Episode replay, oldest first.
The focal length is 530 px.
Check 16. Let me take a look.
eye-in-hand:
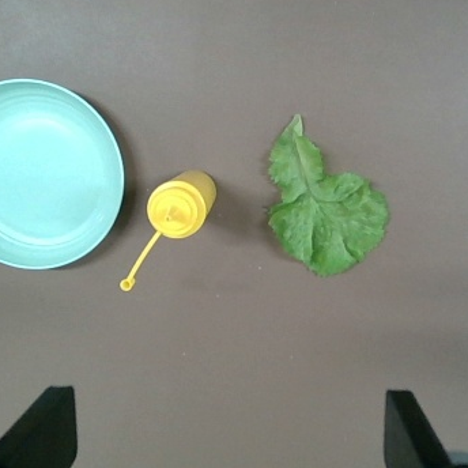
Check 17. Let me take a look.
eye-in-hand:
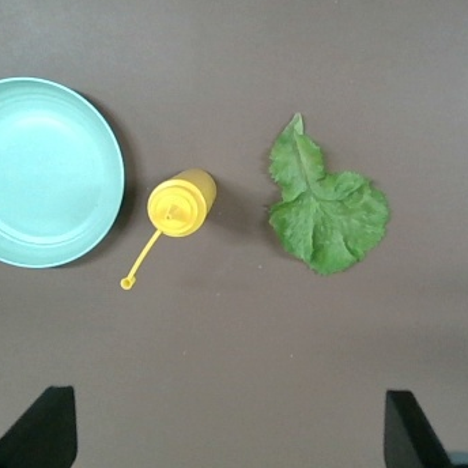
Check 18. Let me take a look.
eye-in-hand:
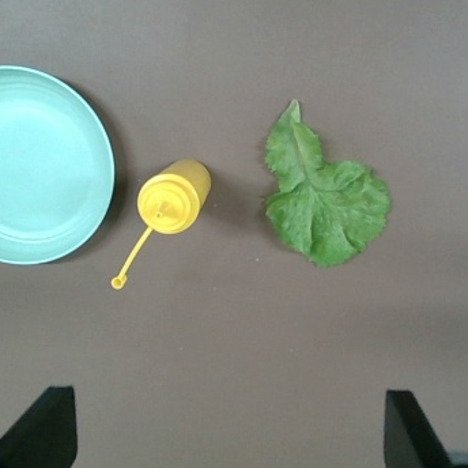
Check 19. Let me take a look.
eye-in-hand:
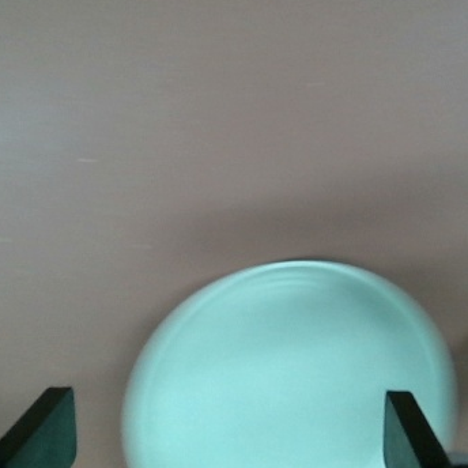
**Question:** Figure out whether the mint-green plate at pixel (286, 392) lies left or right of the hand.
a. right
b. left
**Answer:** a.

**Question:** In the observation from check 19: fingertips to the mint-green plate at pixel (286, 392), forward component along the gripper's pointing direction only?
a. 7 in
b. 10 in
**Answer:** a.

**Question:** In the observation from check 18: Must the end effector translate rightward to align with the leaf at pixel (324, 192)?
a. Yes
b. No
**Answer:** a.

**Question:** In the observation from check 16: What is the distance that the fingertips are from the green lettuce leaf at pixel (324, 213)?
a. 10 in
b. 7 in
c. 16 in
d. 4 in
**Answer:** c.

